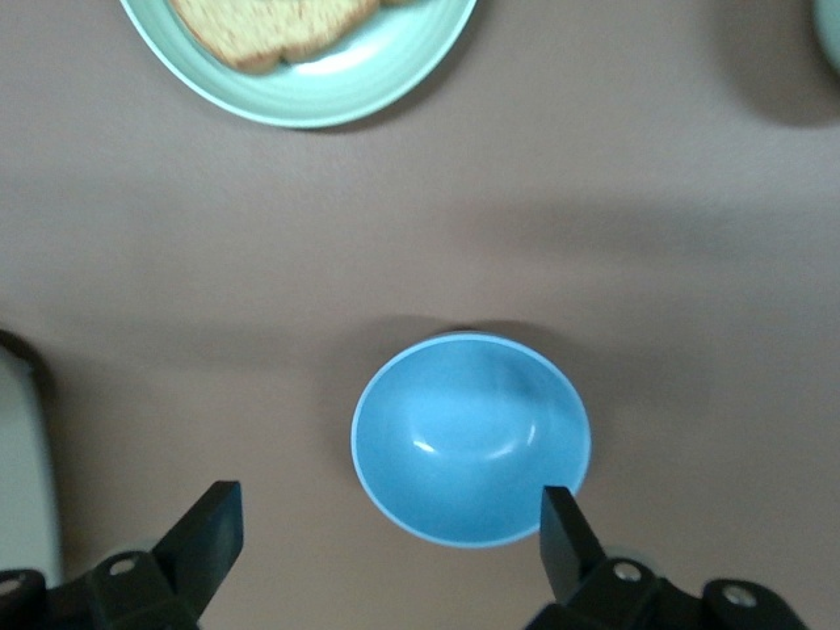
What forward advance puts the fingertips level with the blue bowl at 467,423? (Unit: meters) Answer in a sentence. For the fingertips to be even with the blue bowl at 467,423, the arm must advance 0.17 m.
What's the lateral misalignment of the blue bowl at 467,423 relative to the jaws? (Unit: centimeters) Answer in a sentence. The sideways correction needed to align the end effector with the blue bowl at 467,423 is 4 cm right.
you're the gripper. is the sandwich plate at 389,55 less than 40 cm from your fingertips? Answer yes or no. Yes.
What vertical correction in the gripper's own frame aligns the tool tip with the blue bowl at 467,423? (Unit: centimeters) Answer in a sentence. In the end effector's frame, the vertical correction needed to align with the blue bowl at 467,423 is 2 cm down.
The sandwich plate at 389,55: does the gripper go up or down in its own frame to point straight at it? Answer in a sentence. In the gripper frame, the vertical direction toward the sandwich plate at 389,55 is up.
